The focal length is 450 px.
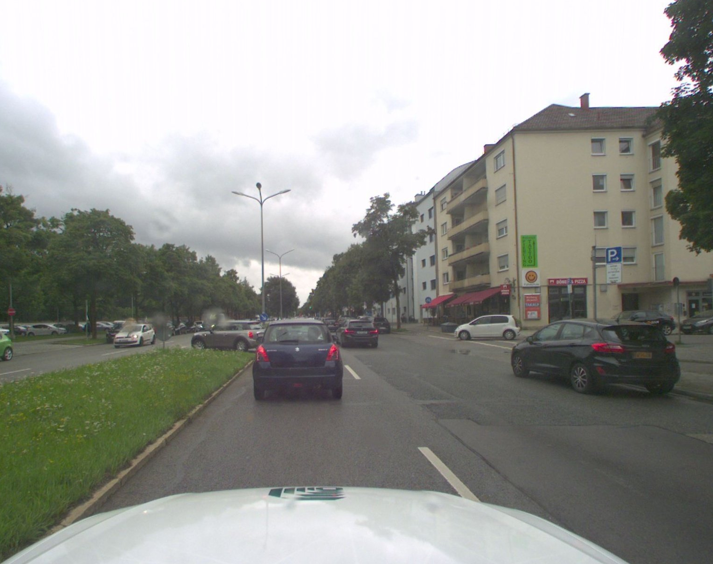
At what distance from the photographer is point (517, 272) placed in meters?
36.4

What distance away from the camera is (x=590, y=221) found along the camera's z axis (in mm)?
36823

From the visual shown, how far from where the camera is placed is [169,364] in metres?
11.9

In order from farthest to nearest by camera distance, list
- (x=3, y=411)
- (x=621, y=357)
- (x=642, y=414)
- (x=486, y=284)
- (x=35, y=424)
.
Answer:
(x=486, y=284), (x=621, y=357), (x=642, y=414), (x=3, y=411), (x=35, y=424)

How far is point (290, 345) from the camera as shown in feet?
26.5

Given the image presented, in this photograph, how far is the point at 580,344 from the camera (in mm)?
9583

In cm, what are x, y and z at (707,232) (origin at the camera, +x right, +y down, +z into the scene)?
(1279, -172, 1888)

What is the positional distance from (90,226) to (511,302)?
34.0m

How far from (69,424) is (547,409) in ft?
23.0

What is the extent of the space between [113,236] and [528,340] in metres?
35.1

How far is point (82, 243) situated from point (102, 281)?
12.9 ft

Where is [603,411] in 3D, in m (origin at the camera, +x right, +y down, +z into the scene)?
(3.77, 2.02, 7.51)

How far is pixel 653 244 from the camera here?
122 feet

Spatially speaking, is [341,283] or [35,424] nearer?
[35,424]

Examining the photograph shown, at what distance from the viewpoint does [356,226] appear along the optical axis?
39822 millimetres

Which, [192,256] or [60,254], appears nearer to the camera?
[60,254]

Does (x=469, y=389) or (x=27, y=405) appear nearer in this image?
(x=27, y=405)

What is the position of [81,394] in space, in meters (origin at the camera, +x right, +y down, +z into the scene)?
(-4.54, 1.81, 6.86)

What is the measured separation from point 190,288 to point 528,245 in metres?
45.7

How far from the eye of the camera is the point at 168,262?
5316cm

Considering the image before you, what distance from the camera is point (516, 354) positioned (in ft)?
40.0

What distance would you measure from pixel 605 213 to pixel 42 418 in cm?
3937

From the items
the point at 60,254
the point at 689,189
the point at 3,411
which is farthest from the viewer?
the point at 60,254
